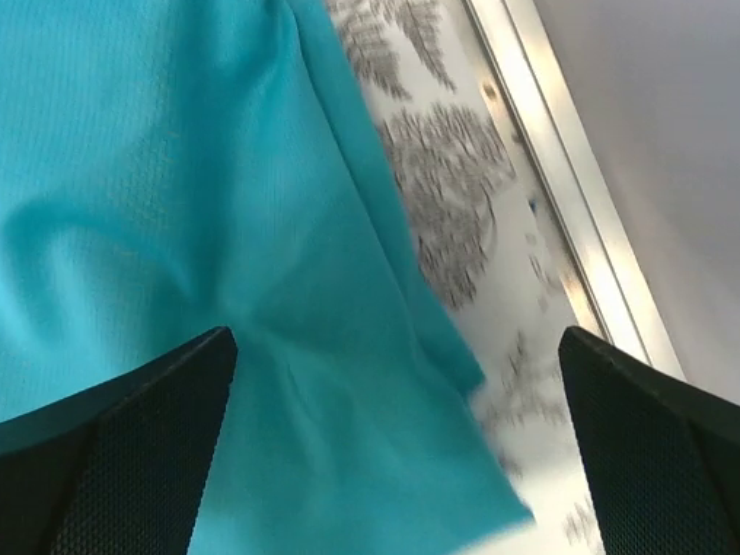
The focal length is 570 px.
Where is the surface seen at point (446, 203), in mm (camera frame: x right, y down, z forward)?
(23, -22, 171)

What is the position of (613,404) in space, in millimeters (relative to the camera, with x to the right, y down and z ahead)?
(48, 25, 110)

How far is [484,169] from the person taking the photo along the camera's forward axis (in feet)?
0.553

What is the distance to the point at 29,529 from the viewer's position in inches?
2.80

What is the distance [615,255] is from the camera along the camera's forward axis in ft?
0.573

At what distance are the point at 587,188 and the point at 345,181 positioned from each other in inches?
2.92

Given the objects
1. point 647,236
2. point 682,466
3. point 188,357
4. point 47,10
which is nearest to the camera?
point 682,466

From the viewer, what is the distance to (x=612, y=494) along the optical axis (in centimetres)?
11.1

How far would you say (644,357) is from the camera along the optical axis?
18.3 centimetres

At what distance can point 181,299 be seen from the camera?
0.535ft

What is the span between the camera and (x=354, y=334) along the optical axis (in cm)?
16.6

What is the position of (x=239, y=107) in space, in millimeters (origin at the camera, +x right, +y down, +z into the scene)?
(-35, -46, 155)

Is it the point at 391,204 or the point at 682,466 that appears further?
the point at 391,204

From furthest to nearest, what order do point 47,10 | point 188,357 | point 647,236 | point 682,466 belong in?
1. point 647,236
2. point 47,10
3. point 188,357
4. point 682,466

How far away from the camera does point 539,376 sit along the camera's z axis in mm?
184

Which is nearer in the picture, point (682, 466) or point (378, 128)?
point (682, 466)

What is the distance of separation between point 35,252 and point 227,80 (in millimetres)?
69

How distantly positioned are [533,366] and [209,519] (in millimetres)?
110

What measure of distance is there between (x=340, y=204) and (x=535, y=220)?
0.199 feet

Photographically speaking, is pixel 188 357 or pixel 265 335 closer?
pixel 188 357

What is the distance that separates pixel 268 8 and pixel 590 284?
12.4 centimetres

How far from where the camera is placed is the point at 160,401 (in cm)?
10.7

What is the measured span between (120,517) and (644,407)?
8.8 centimetres
